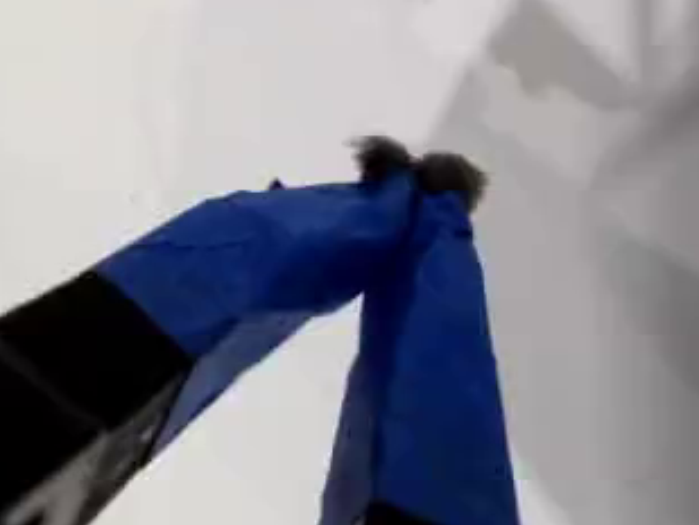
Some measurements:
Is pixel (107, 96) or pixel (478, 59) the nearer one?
pixel (478, 59)
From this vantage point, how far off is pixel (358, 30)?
201 mm
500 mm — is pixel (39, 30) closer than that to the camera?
yes
